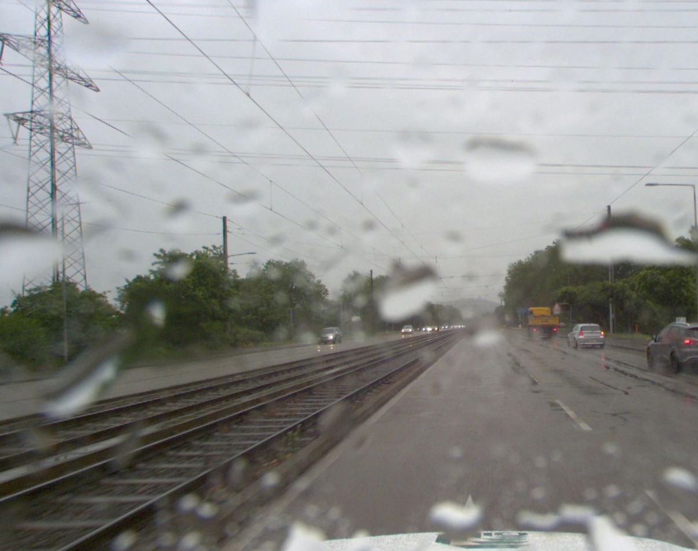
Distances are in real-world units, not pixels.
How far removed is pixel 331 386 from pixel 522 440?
378 inches

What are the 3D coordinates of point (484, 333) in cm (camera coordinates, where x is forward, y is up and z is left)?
(5083, -529, -1277)

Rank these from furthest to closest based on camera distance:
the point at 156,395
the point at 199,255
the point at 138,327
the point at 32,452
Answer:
the point at 199,255
the point at 138,327
the point at 156,395
the point at 32,452

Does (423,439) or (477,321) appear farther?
(477,321)

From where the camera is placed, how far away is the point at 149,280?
4656cm

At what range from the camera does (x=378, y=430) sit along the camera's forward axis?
816 cm

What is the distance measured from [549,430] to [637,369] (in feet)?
34.0

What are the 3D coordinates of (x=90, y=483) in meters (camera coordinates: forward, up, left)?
(6.80, -2.27, 2.72)

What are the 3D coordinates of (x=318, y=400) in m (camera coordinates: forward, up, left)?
(13.30, -2.85, 0.59)

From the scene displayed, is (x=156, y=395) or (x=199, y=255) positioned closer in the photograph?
(x=156, y=395)

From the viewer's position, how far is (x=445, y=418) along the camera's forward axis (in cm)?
890

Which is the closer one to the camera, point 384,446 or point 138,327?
point 384,446

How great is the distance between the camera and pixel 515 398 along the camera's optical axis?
1068 centimetres

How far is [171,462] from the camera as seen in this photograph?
780 centimetres

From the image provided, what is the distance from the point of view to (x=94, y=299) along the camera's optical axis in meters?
34.3

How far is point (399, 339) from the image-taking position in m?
57.9

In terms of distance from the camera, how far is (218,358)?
41.7 m

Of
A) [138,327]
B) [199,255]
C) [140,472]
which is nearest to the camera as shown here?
[140,472]

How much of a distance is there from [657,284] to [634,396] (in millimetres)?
23623

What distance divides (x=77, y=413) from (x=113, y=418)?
78cm

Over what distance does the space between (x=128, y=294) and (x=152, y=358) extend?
5394 mm

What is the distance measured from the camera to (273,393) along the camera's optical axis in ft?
46.4

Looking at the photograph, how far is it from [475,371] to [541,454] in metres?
11.4
